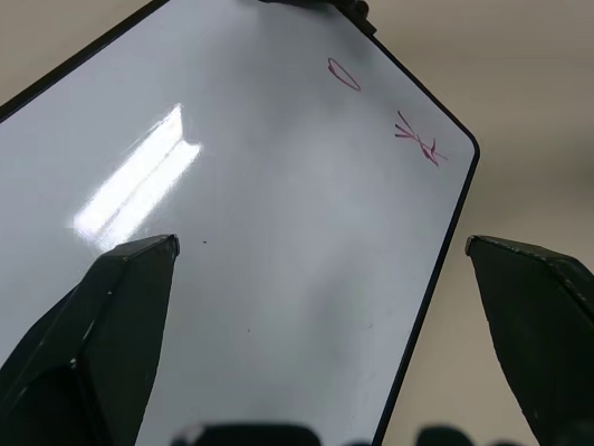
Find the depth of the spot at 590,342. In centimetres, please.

The depth is 6.6 cm.

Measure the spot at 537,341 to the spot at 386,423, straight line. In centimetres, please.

10.8 cm or so.

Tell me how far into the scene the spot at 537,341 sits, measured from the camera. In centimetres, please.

Estimated at 7.8 cm.

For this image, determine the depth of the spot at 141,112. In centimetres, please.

Around 15.4 cm.

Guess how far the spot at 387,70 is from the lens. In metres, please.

I'd say 0.228 m.

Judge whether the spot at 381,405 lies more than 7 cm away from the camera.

yes

